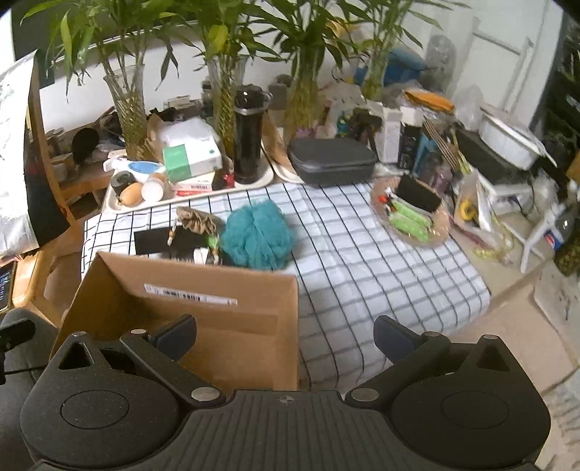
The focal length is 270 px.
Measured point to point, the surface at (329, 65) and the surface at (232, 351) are 48 inches apart.
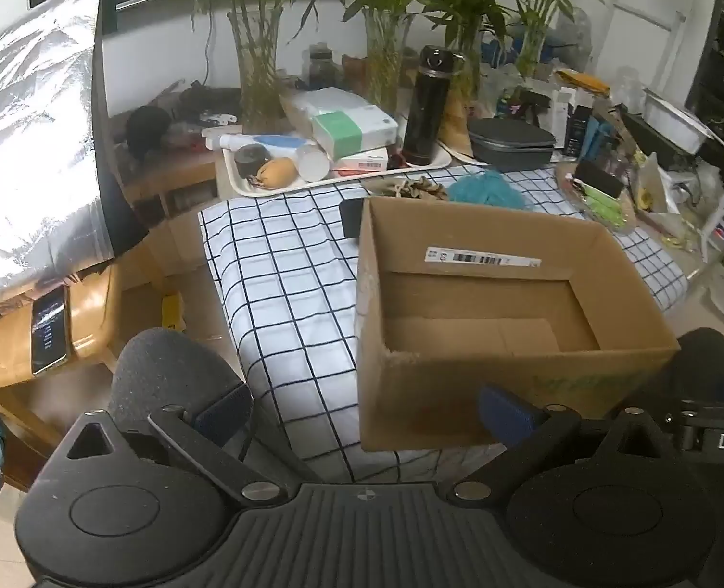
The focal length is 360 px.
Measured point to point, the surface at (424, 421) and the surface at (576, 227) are 10 inches apart.
